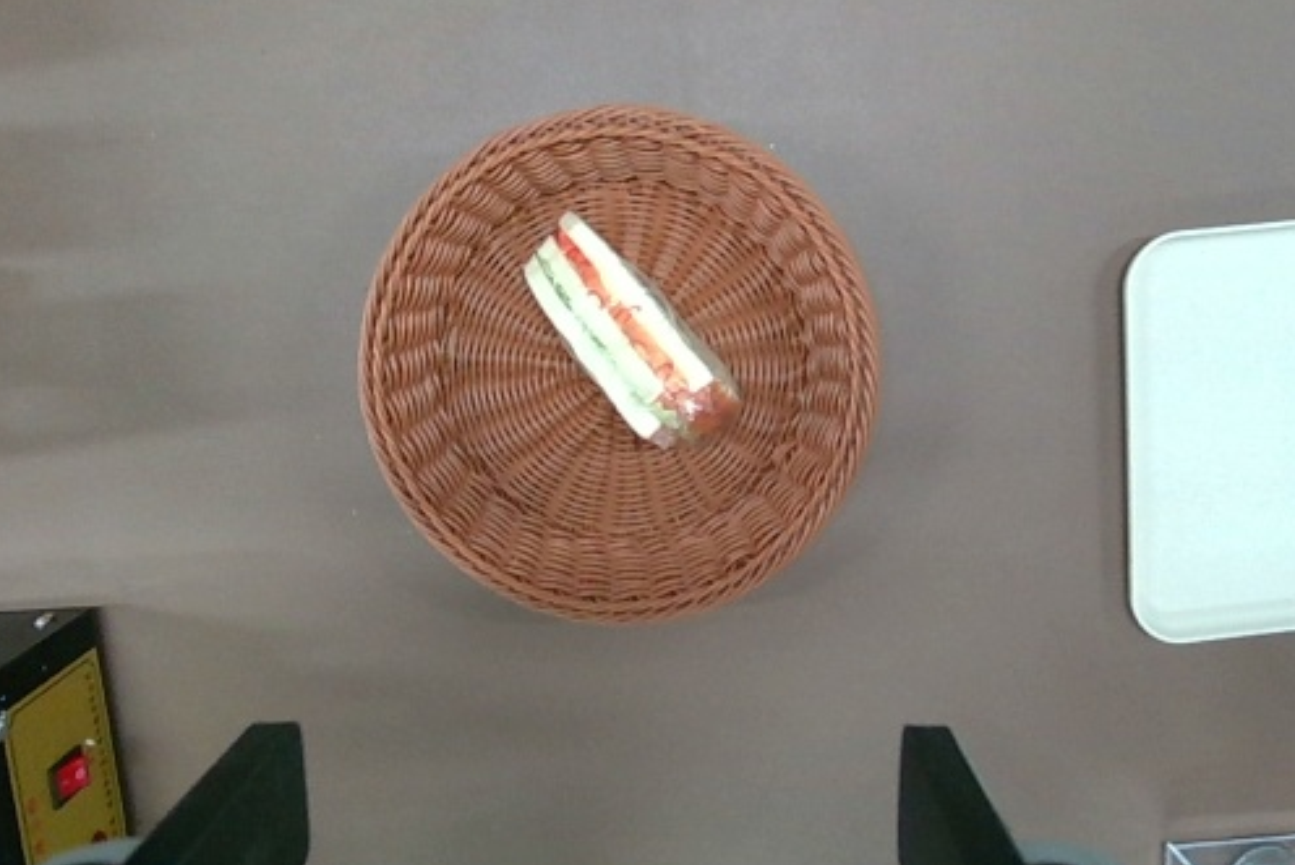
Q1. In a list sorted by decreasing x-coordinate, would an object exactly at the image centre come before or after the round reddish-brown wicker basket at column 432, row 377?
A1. before

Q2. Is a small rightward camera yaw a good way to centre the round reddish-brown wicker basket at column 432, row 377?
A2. no

